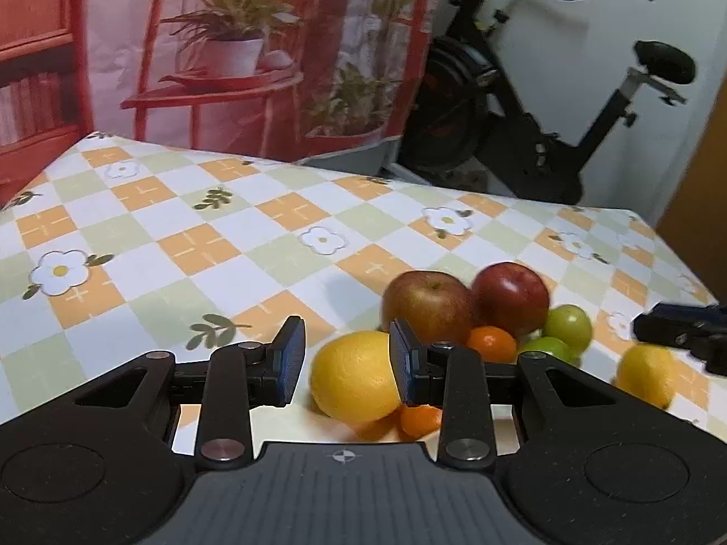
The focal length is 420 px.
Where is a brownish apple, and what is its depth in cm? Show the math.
Position in the image: (435, 303)
Endpoints: (382, 307), (472, 307)
Span in the image = 472 - 382 = 90 px
Real span ≈ 6.2 cm
Depth = focal length × real span / span in the image = 420 × 6.2 / 90 = 28.9 cm
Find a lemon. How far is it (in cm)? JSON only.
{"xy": [351, 373], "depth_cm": 21.7}
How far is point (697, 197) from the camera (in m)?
0.682
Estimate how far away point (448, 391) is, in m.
0.083
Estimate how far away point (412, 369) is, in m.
0.108
